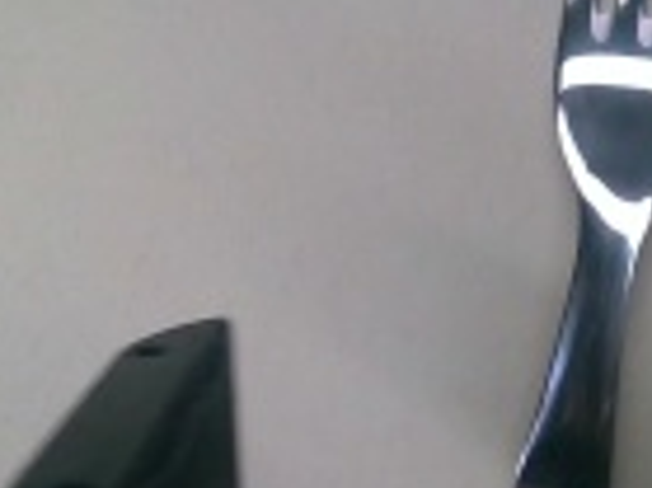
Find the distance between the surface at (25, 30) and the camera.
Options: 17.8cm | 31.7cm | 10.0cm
17.8cm
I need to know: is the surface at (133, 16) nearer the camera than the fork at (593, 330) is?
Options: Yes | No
No
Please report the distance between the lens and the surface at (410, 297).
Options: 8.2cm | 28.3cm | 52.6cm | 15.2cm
15.2cm
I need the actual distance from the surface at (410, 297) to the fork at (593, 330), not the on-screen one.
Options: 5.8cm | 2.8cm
2.8cm
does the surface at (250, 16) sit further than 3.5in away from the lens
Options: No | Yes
Yes
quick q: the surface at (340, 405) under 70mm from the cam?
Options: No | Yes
No
